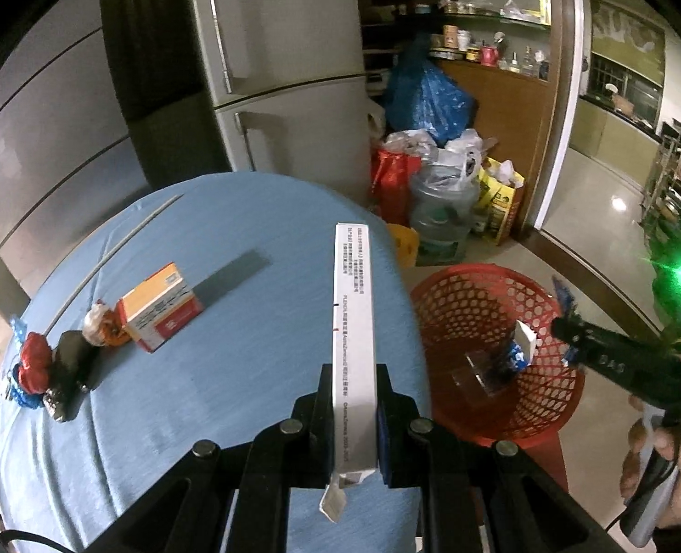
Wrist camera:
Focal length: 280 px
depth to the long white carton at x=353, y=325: 4.0 inches
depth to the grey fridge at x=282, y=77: 26.1 inches
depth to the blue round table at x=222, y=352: 9.4 inches
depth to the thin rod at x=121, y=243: 16.3 inches
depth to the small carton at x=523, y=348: 11.8 inches
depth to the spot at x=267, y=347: 9.4 inches
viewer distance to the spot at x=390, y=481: 2.3 inches
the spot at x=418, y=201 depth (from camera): 37.9 inches
